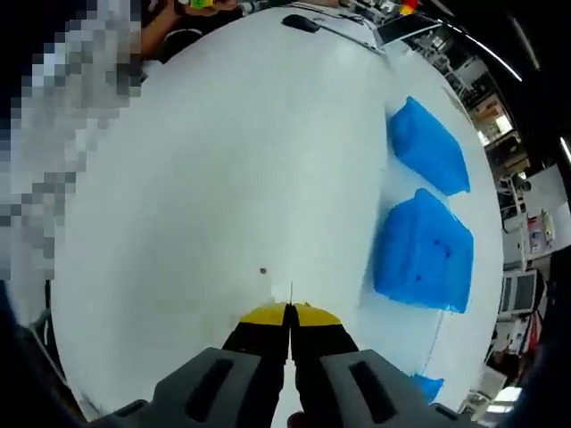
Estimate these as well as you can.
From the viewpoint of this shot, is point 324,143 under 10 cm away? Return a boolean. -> False
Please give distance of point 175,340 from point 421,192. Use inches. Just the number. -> 11.6
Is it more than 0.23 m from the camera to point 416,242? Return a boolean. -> False
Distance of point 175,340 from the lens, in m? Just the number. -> 0.124
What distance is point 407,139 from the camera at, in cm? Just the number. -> 22.4
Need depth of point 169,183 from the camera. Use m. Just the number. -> 0.160
